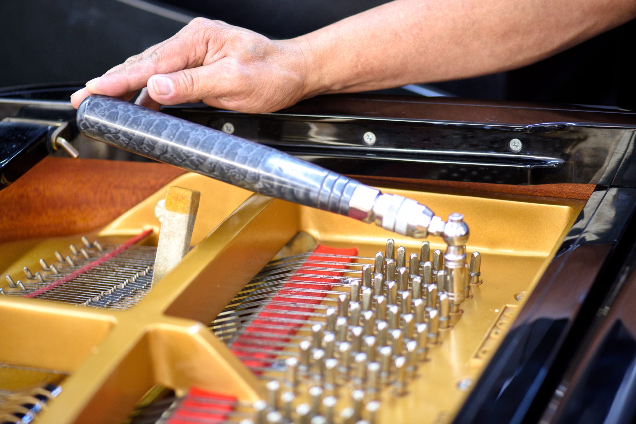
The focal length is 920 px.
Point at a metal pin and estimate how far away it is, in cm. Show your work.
Position in the image: (400, 375)
Endpoints: (400, 395), (401, 356)
Size in the image = √((401 - 400)² + (395 - 356)²) = 39 px
Real size ≈ 2.5 cm
Depth = focal length × real size / size in the image = 920 × 2.5 / 39 = 59.0 cm
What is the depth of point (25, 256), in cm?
85.1
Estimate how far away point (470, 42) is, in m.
0.889
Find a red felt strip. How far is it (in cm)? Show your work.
Position in the image: (295, 303)
Endpoints: (243, 361), (346, 248)
Size in the image = √((346 - 243)² + (361 - 248)²) = 153 px
Real size ≈ 11.9 cm
Depth = focal length × real size / size in the image = 920 × 11.9 / 153 = 71.6 cm
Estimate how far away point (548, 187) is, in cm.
76.7
